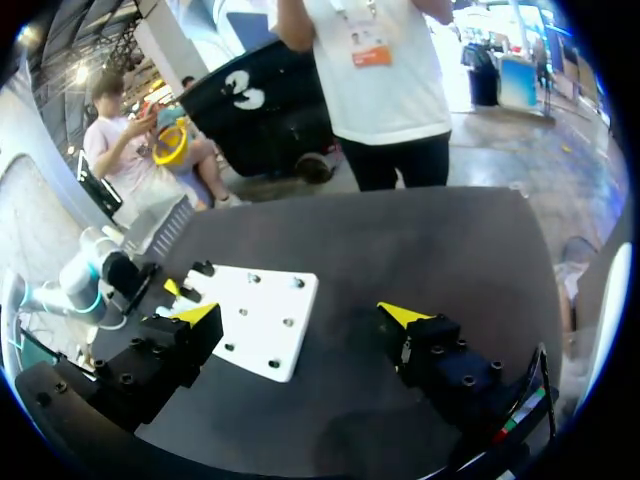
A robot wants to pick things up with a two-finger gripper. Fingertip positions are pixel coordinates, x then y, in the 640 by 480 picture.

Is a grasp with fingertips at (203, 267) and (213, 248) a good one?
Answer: No

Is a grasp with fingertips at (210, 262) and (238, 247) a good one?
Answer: No

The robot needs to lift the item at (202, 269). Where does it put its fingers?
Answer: [[201, 279], [212, 260]]

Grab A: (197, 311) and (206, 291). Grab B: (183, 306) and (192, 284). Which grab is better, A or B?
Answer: B

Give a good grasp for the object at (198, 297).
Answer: [[180, 303], [189, 285]]

